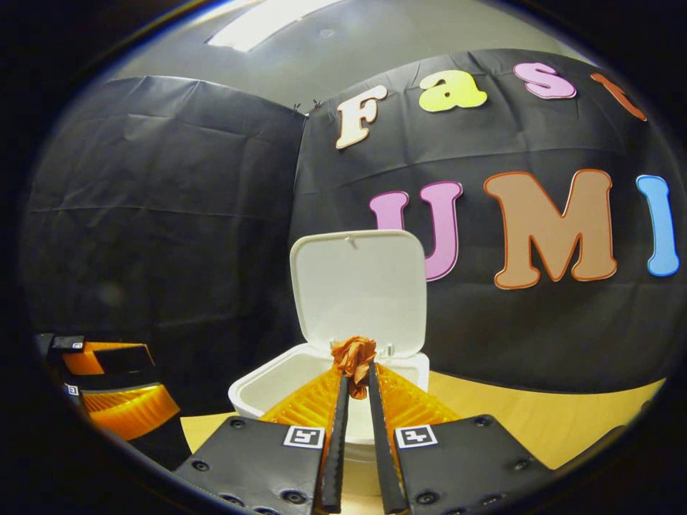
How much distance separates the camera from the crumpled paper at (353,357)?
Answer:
Roughly 13.2cm.
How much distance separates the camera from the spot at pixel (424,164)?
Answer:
Roughly 63.2cm.
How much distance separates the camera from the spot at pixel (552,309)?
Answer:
Roughly 37.2cm.
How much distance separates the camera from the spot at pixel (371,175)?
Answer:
Roughly 79.2cm.
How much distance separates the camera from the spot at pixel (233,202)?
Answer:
Roughly 90.9cm.
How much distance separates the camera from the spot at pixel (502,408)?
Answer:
Roughly 33.0cm.
